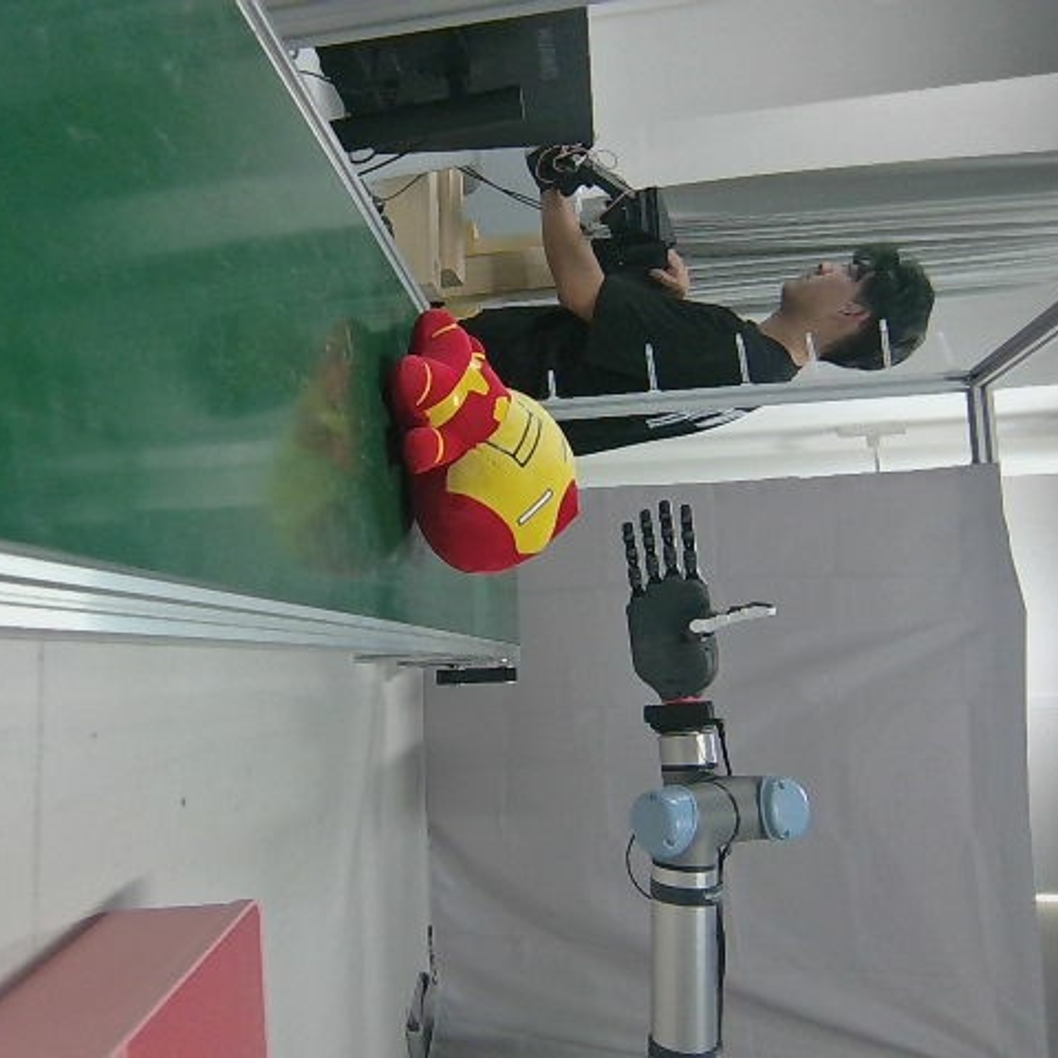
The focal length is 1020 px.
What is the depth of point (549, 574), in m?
1.708
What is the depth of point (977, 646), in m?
1.553
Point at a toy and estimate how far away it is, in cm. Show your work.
Location: (488, 457)
Endpoints: (412, 500), (521, 394)
Size in pixels = sqrt((521 - 412)^2 + (500 - 394)^2) = 152 px
Actual size: about 11.0 cm
Distance = focal length * actual size / size in pixels = 1020 * 11.0 / 152 = 73.8 cm
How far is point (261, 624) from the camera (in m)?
0.421
